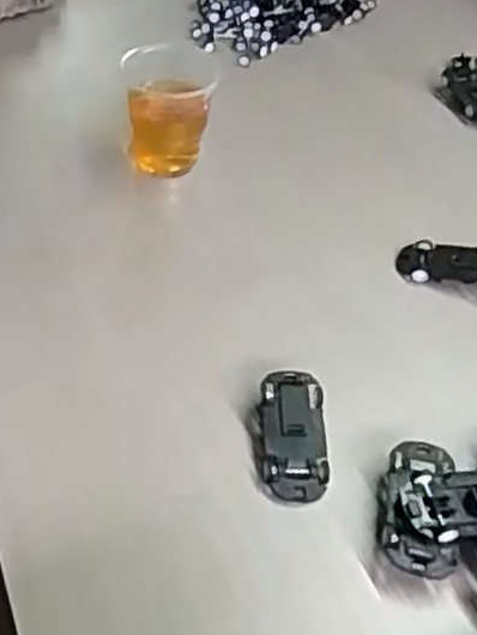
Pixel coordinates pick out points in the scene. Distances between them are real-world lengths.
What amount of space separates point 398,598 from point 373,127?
36.9 centimetres

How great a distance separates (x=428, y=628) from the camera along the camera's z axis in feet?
1.233

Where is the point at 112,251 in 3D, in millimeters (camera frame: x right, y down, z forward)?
(-80, -43, 521)

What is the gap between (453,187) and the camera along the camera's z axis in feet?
1.944

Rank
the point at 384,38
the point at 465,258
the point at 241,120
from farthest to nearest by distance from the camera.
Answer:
1. the point at 384,38
2. the point at 241,120
3. the point at 465,258

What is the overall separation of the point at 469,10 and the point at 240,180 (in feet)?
1.187

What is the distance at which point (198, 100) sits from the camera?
527mm

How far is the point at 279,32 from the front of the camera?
28.39 inches

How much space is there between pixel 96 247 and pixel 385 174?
0.216m

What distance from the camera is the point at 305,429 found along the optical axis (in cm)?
42.2

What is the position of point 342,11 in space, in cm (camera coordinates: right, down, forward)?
(9.7, -28.8, 76.2)

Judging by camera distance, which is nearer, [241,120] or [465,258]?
[465,258]

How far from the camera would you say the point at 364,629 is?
372 mm

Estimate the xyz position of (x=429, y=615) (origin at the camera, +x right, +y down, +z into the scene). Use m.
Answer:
(0.079, 0.122, 0.380)

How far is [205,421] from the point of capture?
43.3cm

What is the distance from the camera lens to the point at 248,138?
617mm

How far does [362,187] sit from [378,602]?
0.295 metres

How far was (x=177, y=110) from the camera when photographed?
0.535 meters

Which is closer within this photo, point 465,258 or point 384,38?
point 465,258

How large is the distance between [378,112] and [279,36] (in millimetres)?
130

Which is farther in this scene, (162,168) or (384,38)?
(384,38)

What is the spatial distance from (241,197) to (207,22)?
0.784 ft

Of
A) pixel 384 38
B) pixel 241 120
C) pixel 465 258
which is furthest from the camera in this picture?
pixel 384 38
